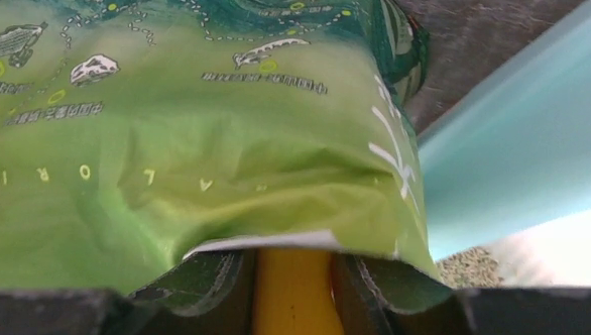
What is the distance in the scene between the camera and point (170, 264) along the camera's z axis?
0.101 m

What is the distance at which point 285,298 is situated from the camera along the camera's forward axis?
99mm

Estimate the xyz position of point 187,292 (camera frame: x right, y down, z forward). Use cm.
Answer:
(-1.9, 2.2, 7.6)

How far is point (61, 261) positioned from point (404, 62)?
19.4 cm

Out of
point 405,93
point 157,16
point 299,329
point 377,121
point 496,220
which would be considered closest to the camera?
point 299,329

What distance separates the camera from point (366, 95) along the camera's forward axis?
12.2cm

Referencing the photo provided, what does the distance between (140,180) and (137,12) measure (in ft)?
0.219

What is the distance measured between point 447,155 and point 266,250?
0.124m

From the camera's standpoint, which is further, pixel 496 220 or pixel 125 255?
pixel 496 220

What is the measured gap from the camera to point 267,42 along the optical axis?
13.3cm

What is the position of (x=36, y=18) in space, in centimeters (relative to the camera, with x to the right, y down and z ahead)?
(-9.0, -5.2, 15.0)

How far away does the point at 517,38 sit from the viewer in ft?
0.838

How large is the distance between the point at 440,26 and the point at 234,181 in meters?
0.211

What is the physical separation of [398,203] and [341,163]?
0.017 meters

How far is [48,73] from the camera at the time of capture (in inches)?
5.28

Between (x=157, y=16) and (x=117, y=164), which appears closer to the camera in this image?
(x=117, y=164)

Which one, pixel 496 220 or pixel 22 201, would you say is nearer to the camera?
pixel 22 201

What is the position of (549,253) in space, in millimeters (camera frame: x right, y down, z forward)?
(191, 65, 323)

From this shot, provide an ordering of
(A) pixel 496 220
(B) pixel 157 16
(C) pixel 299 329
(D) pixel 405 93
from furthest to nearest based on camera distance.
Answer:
1. (D) pixel 405 93
2. (A) pixel 496 220
3. (B) pixel 157 16
4. (C) pixel 299 329

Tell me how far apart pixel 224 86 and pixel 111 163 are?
0.035 metres

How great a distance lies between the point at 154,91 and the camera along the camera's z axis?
0.119 m

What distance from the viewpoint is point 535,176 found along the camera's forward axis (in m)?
0.161

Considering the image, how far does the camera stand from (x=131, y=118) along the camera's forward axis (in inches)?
4.47
